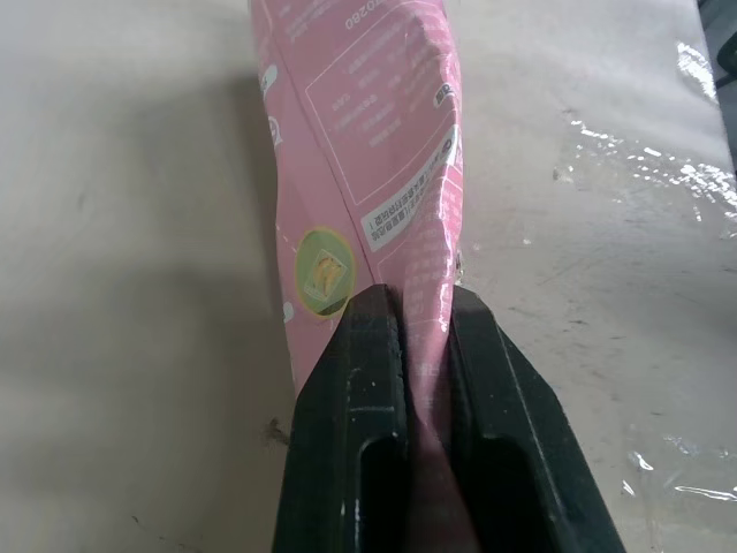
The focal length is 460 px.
**Question:** Distance of the spot at pixel (157,148) from the lens in centimetres? Format: JSON
**Answer:** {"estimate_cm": 14.2}

**Question:** Can you tell how far the spot at pixel (539,73) is from the camera in centimetres? Format: JSON
**Answer:** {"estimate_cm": 20.2}

**Question:** What's the range from the camera to the spot at pixel (420,36) in centimetres? Format: JSON
**Answer:** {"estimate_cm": 10.4}

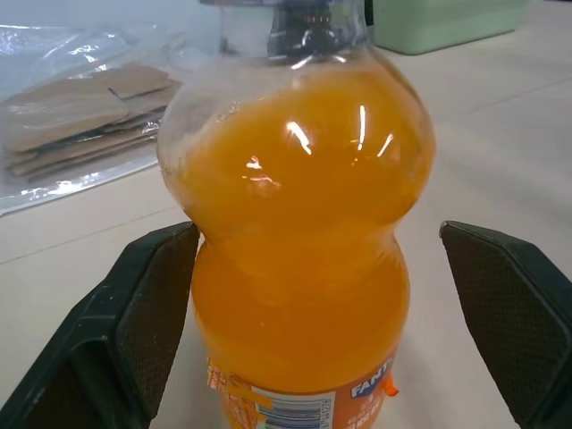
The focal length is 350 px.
**Question:** Distance of the spot at pixel (128,293) from the lens in centimetres? Format: JSON
**Answer:** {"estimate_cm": 6.3}

**Question:** Can you tell how far the spot at pixel (377,351) is from the camera in centimetres? Format: JSON
**Answer:** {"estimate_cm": 9.0}

**Question:** What's the range from the camera to the spot at pixel (61,222) in centimetres? Format: JSON
**Answer:** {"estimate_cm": 22.2}

